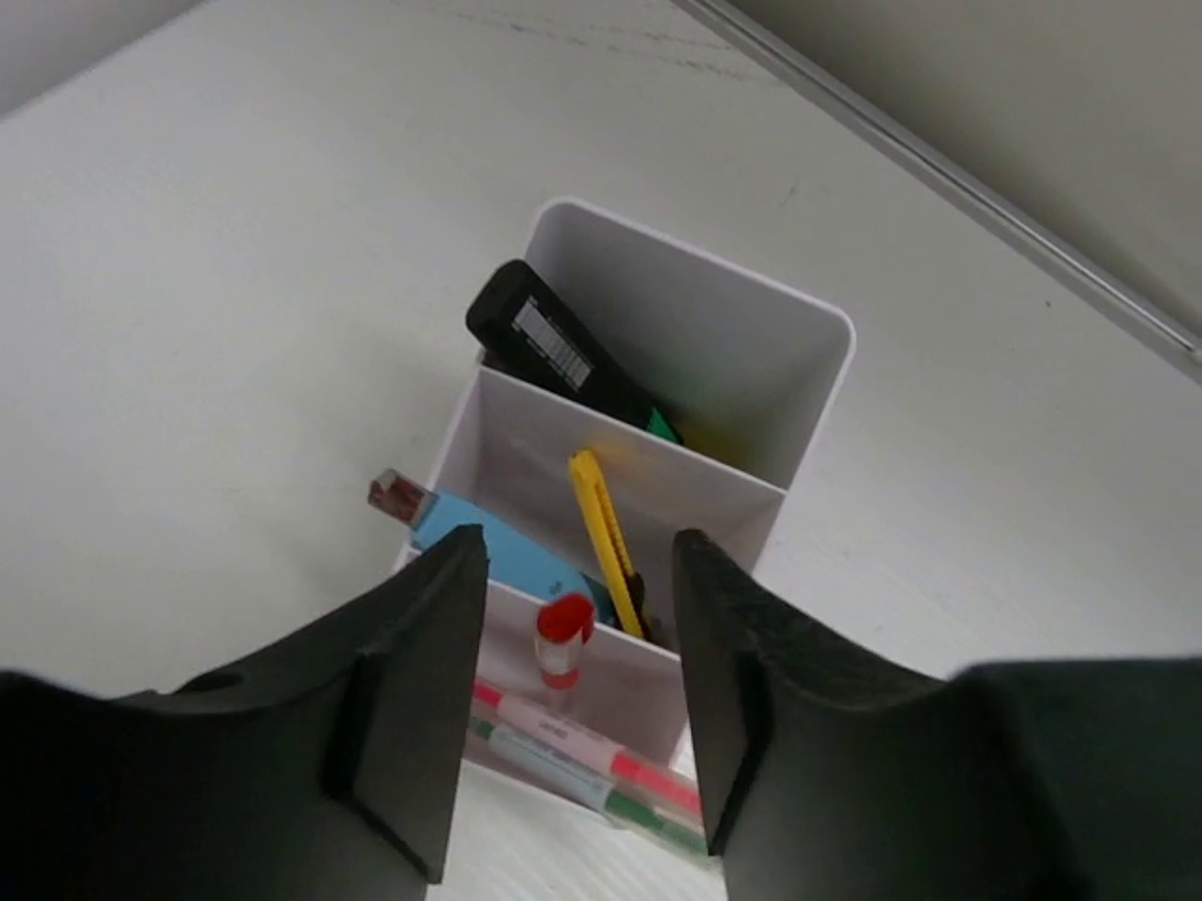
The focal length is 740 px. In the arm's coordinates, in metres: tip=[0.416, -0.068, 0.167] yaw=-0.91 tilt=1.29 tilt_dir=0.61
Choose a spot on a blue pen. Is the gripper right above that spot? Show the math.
Blue pen: pixel (523, 564)
Spot straight below the gripper: (546, 602)
Error right in the picture ≈ -0.005 m
Error up in the picture ≈ 0.014 m
Picture right, in the arm's axes = (cos(yaw), sin(yaw)) = (cos(-0.91), sin(-0.91)) = (0.614, -0.790)
Picture up, in the arm's axes = (-sin(yaw), cos(yaw)) = (0.790, 0.614)
Move = error right × picture right + error up × picture up = -0.005 × (0.614, -0.790) + 0.014 × (0.790, 0.614) = (0.008, 0.013) m
Goal = tip + move = (0.416, -0.068) + (0.008, 0.013) = (0.424, -0.055) m
Length of the move = √(0.008² + 0.013²) = 0.015 m
Lined up (within 0.02 m)? 0.015 < 0.02, so yes
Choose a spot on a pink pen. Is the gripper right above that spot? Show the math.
Pink pen: pixel (573, 740)
Spot straight below the gripper: (546, 602)
Error right in the picture ≈ 0.012 m
Error up in the picture ≈ -0.036 m
Picture right, in the arm's axes = (cos(yaw), sin(yaw)) = (cos(-0.91), sin(-0.91)) = (0.614, -0.790)
Picture up, in the arm's axes = (-sin(yaw), cos(yaw)) = (0.790, 0.614)
Move = error right × picture right + error up × picture up = 0.012 × (0.614, -0.790) + (-0.036) × (0.790, 0.614) = (-0.021, -0.032) m
Goal = tip + move = (0.416, -0.068) + (-0.021, -0.032) = (0.395, -0.100) m
Length of the move = √((-0.021)² + (-0.032)²) = 0.038 m
Lined up (within 0.02 m)? 0.038 ≥ 0.02, so no
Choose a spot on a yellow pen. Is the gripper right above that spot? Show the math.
Yellow pen: pixel (594, 502)
Spot straight below the gripper: (546, 602)
Error right in the picture ≈ 0.014 m
Error up in the picture ≈ 0.031 m
Picture right, in the arm's axes = (cos(yaw), sin(yaw)) = (cos(-0.91), sin(-0.91)) = (0.614, -0.790)
Picture up, in the arm's axes = (-sin(yaw), cos(yaw)) = (0.790, 0.614)
Move = error right × picture right + error up × picture up = 0.014 × (0.614, -0.790) + 0.031 × (0.790, 0.614) = (0.033, 0.008) m
Goal = tip + move = (0.416, -0.068) + (0.033, 0.008) = (0.449, -0.060) m
Length of the move = √(0.033² + 0.008²) = 0.034 m
Lined up (within 0.02 m)? 0.034 ≥ 0.02, so no
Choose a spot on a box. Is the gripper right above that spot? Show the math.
Box: pixel (740, 355)
Spot straight below the gripper: (546, 602)
Error right in the picture ≈ 0.058 m
Error up in the picture ≈ 0.076 m
Picture right, in the arm's axes = (cos(yaw), sin(yaw)) = (cos(-0.91), sin(-0.91)) = (0.614, -0.790)
Picture up, in the arm's axes = (-sin(yaw), cos(yaw)) = (0.790, 0.614)
Move = error right × picture right + error up × picture up = 0.058 × (0.614, -0.790) + 0.076 × (0.790, 0.614) = (0.096, 0.001) m
Goal = tip + move = (0.416, -0.068) + (0.096, 0.001) = (0.512, -0.067) m
Length of the move = √(0.096² + 0.001²) = 0.096 m
Lined up (within 0.02 m)? 0.096 ≥ 0.02, so no
